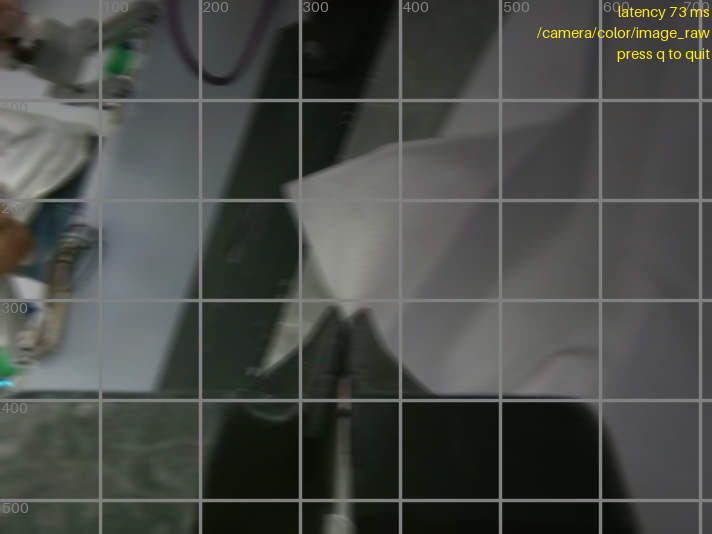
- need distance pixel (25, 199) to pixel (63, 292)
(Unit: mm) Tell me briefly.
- They're about 480 mm apart.
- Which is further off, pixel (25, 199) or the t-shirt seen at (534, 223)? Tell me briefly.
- That would be pixel (25, 199).
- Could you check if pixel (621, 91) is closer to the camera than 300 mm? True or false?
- True.
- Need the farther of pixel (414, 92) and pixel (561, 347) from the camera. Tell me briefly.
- Pixel (414, 92) sits farther back.
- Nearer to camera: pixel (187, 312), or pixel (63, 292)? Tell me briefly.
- Looks like pixel (187, 312).
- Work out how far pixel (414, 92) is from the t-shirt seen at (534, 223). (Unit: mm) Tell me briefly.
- Just about 119 mm.
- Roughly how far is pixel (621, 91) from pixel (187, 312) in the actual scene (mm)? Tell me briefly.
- That's roughly 333 mm.
